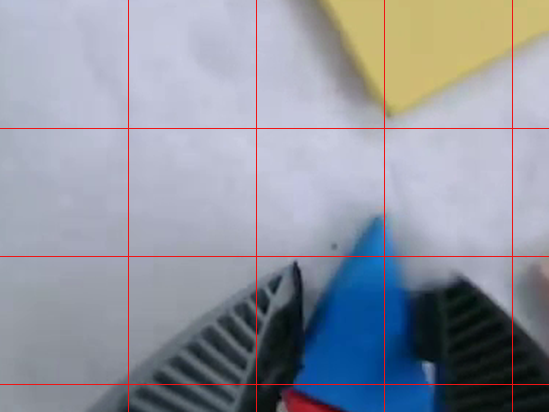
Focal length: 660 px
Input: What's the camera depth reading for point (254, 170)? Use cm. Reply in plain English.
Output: The distance from the camera to point (254, 170) is 11.5 centimeters.
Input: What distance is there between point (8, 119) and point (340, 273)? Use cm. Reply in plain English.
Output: The vector from point (8, 119) to point (340, 273) has a length of 6.3 centimeters.
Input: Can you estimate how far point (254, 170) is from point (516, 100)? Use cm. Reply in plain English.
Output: Measured in 3D, the distance from point (516, 100) to point (254, 170) is 4.6 centimeters.
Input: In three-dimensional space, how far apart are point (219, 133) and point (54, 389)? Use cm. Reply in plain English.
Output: The vector from point (219, 133) to point (54, 389) has a length of 6.0 centimeters.
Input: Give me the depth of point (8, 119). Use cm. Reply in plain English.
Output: The image puts point (8, 119) at a depth of 11.6 centimeters.
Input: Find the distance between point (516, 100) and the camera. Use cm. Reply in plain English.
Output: Point (516, 100) has a depth from the camera of 10.6 centimeters.
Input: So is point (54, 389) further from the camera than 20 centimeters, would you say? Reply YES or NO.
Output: NO.
